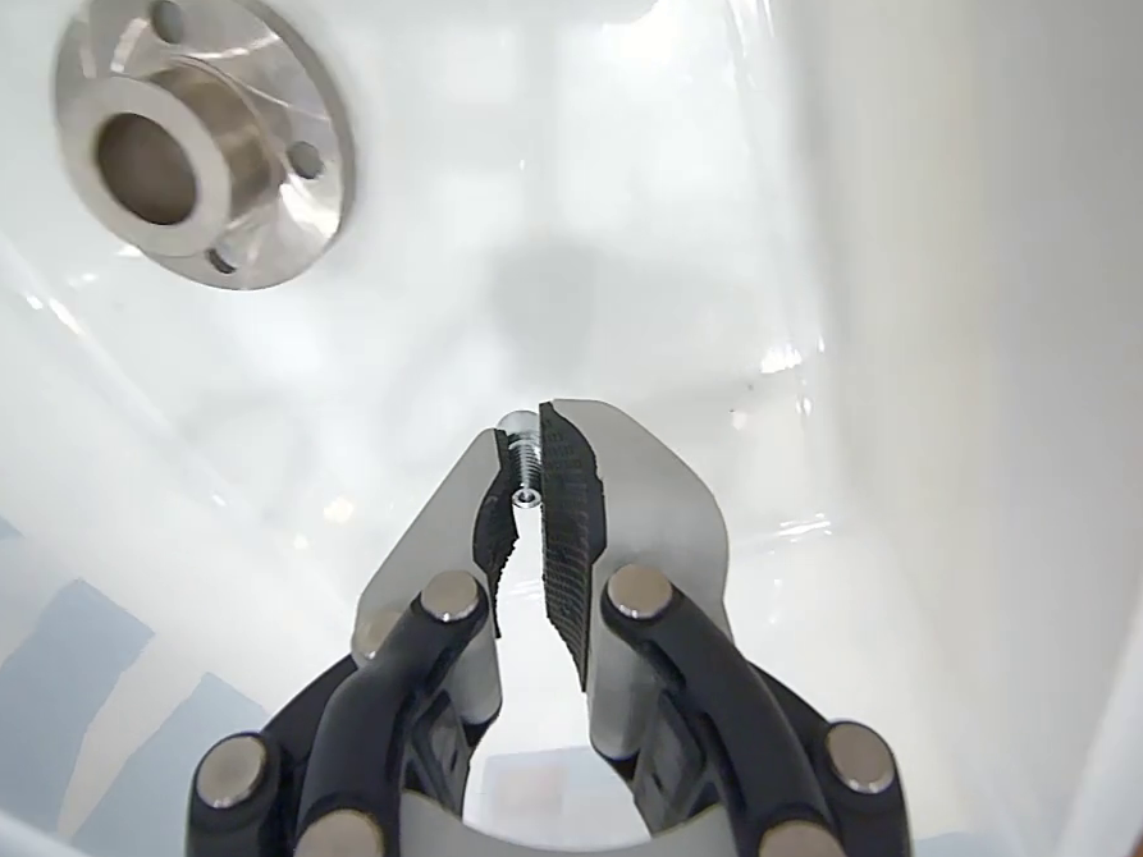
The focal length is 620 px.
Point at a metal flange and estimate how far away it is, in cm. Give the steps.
Pixel: (222, 159)
Edge pixels: (129, 246), (276, 12)
Size in the image = sqrt((276 - 129)**2 + (246 - 12)**2) = 276 px
True size ~ 4.9 cm
Depth = focal length * true size / size in the image = 620 * 4.9 / 276 = 11.0 cm
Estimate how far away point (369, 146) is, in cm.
12.0
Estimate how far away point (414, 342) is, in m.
0.147
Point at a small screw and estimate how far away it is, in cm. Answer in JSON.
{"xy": [525, 472], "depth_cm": 12.7}
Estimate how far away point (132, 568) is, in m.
0.207
